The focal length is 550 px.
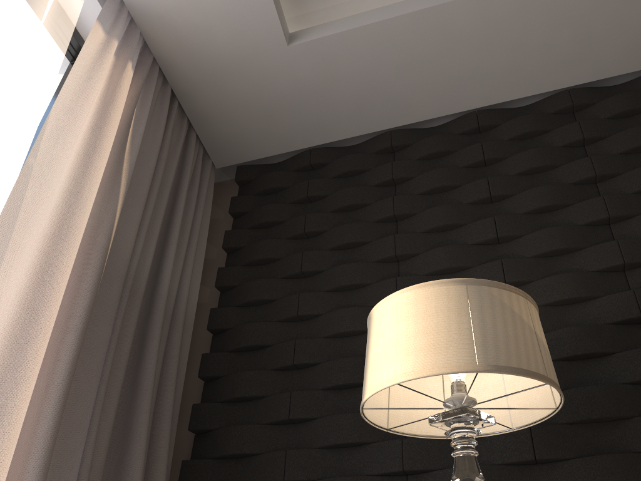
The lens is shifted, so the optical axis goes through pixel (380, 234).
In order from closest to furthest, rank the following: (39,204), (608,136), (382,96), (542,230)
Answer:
(39,204) < (542,230) < (608,136) < (382,96)

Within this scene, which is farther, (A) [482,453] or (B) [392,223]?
(B) [392,223]

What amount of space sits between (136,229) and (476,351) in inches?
52.5

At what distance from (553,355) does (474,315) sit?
2.40 feet

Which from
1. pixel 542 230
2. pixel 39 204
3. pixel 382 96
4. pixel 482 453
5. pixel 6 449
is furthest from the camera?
pixel 382 96

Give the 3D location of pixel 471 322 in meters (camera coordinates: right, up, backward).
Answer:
(0.19, -0.18, -1.16)

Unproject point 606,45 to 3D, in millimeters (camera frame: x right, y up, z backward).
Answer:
(910, 763, -2216)

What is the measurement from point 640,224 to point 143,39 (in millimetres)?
2034

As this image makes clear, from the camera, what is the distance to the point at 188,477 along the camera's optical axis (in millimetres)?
1890

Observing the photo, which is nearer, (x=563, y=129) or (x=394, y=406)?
(x=394, y=406)

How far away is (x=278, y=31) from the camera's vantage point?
7.04 feet

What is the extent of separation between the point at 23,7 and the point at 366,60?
1.19m

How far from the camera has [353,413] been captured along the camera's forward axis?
1.84 meters

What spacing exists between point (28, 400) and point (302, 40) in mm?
1556

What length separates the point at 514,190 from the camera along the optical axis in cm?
219

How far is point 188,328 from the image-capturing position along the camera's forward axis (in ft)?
7.37

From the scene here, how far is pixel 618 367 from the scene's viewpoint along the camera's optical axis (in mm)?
1697

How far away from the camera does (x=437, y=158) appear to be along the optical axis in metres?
2.43

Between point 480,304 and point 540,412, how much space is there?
375mm

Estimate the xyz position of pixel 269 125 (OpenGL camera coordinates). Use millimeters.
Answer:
(-514, 505, -2541)

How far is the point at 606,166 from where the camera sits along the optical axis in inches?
82.8

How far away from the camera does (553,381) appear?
117 centimetres

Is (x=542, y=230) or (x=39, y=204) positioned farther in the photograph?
(x=542, y=230)
